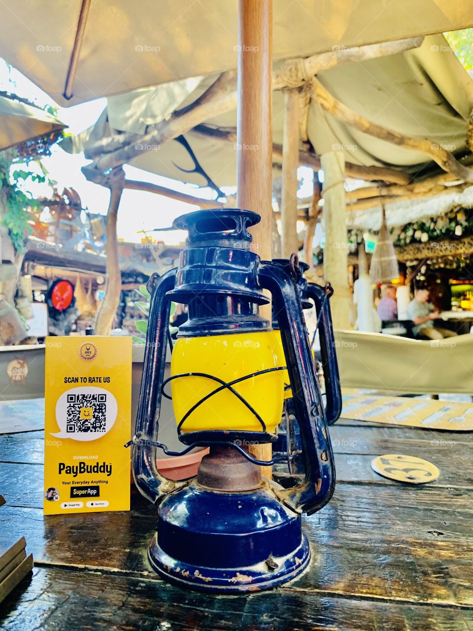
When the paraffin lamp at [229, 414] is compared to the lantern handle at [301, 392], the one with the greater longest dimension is the paraffin lamp.
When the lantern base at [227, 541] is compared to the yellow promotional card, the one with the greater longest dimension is the yellow promotional card.
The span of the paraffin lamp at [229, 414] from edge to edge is 12 cm.
